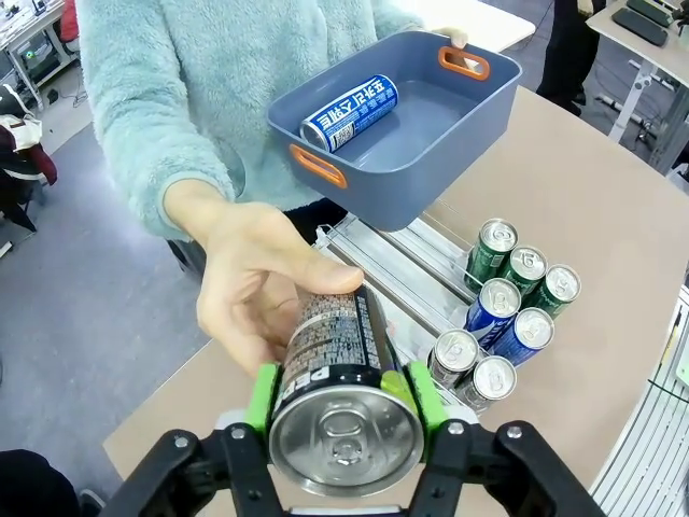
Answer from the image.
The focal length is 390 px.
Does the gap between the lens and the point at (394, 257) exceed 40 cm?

Yep.

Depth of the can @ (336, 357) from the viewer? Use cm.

12 cm.

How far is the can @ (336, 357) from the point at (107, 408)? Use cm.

169 cm.

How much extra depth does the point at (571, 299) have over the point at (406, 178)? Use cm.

9 cm.

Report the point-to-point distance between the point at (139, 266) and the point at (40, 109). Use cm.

259 cm.

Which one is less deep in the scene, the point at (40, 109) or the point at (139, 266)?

The point at (139, 266).

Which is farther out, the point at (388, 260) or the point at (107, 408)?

The point at (107, 408).

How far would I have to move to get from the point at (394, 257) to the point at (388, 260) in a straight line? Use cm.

1 cm.

